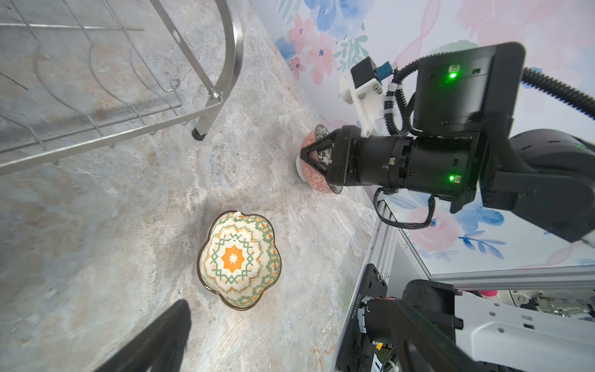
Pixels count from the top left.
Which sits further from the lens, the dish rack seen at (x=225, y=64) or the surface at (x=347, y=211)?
surface at (x=347, y=211)
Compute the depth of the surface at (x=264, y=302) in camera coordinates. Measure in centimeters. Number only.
27.2
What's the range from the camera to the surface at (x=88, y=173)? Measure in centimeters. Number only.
19.7
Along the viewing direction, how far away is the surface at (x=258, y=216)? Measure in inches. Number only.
10.3
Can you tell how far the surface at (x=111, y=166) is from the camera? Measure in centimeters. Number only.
21.0
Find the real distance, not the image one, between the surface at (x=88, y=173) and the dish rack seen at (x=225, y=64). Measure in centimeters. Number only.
16.1
